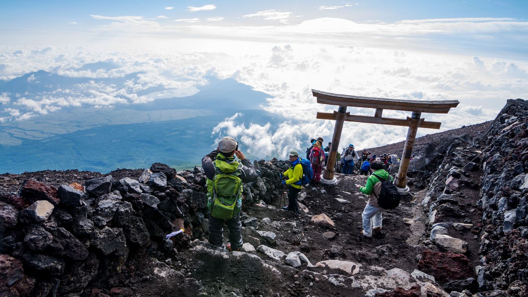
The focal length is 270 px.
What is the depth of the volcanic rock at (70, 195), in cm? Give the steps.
Edge pixels: (58, 194), (84, 194)
Real size ≈ 33.5 cm
Size in pixels = 84 - 58 = 26 px
Distance from the camera = focal length * real size / size in pixels = 270 * 33.5 / 26 = 347.9 cm
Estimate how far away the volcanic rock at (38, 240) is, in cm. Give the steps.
Edge pixels: (29, 228), (49, 244)
Real size ≈ 28.7 cm
Size in pixels = sqrt((49 - 29)^2 + (244 - 228)^2) = 26 px
Distance from the camera = focal length * real size / size in pixels = 270 * 28.7 / 26 = 298.0 cm
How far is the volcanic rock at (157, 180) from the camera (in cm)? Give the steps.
Edge pixels: (146, 182), (167, 182)
Real size ≈ 39.3 cm
Size in pixels = 167 - 146 = 21 px
Distance from the camera = focal length * real size / size in pixels = 270 * 39.3 / 21 = 505.3 cm
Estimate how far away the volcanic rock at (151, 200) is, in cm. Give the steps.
Edge pixels: (140, 195), (159, 204)
Real size ≈ 36.4 cm
Size in pixels = sqrt((159 - 140)^2 + (204 - 195)^2) = 21 px
Distance from the camera = focal length * real size / size in pixels = 270 * 36.4 / 21 = 468.0 cm
